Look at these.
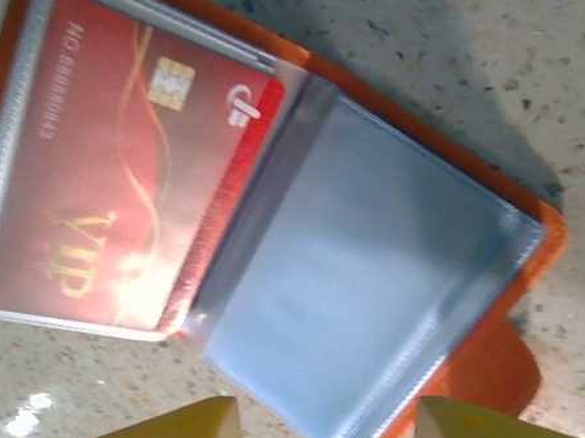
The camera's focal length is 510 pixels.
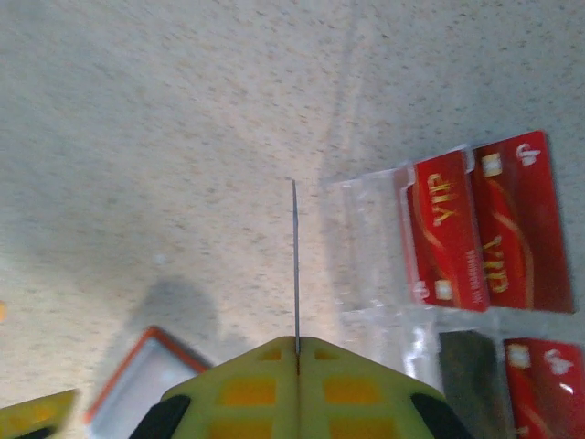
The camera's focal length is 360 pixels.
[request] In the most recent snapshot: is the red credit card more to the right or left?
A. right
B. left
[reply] A
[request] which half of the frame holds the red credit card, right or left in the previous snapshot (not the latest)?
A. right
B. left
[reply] B
